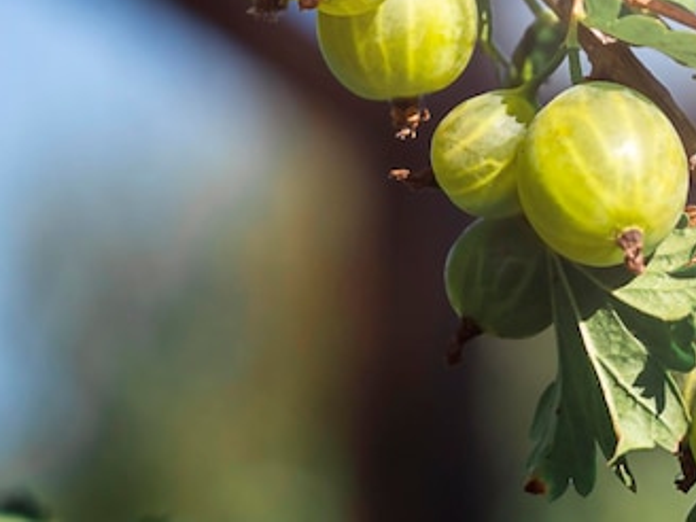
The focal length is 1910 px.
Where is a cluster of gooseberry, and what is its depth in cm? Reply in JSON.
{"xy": [416, 51], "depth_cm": 20.6}
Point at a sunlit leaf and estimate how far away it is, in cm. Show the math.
Pixel: (607, 383)
Endpoints: (578, 491), (654, 274)
Apparent span = √((654 - 578)² + (491 - 274)²) = 230 px
Physical span ≈ 2.4 cm
Depth = focal length × physical span / apparent span = 1910 × 2.4 / 230 = 19.9 cm
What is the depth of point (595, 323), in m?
0.203
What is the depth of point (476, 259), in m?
0.209
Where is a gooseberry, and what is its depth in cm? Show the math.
Pixel: (601, 175)
Endpoints: (586, 83), (616, 264)
Apparent span = √((616 - 586)² + (264 - 83)²) = 183 px
Physical span ≈ 1.8 cm
Depth = focal length × physical span / apparent span = 1910 × 1.8 / 183 = 18.8 cm
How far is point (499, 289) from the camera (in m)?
0.208
